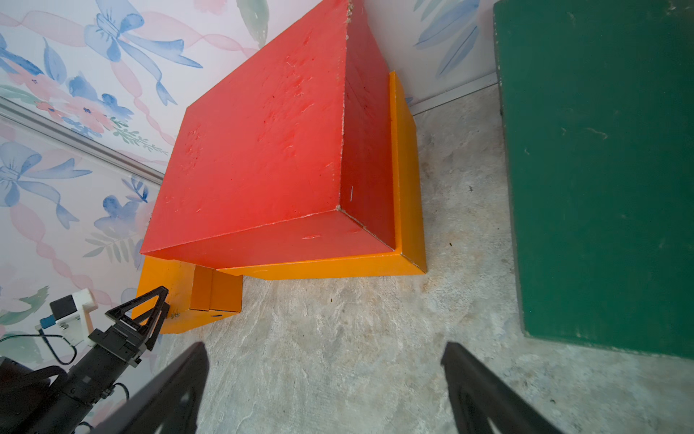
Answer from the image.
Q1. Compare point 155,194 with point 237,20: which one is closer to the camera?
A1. Point 237,20

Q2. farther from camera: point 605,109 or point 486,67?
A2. Point 486,67

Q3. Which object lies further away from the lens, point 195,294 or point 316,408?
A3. Point 195,294

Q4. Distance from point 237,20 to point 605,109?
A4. 449 mm

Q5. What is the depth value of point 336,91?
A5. 209 mm

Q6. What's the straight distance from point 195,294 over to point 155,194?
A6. 505 mm

